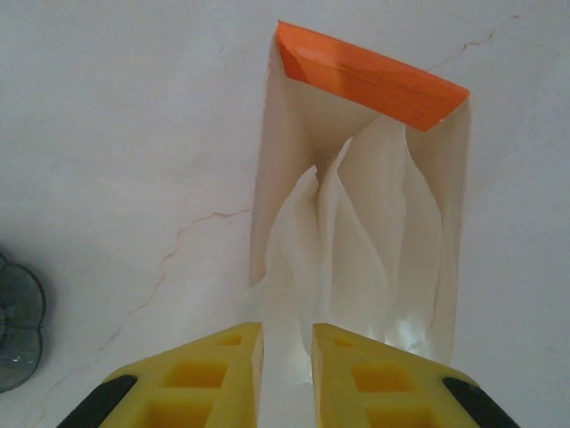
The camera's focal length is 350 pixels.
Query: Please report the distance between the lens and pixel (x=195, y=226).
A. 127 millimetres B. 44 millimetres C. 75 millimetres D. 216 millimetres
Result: D. 216 millimetres
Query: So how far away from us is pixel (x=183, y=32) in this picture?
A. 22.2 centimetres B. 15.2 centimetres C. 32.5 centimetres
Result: A. 22.2 centimetres
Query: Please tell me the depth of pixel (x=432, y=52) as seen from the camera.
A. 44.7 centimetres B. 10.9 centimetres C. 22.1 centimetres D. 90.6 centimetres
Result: C. 22.1 centimetres
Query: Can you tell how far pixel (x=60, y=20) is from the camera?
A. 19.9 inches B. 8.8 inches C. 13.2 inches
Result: B. 8.8 inches
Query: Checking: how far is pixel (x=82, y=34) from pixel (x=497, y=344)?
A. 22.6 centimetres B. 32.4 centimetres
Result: B. 32.4 centimetres
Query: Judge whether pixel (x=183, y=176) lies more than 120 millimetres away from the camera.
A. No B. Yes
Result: B. Yes
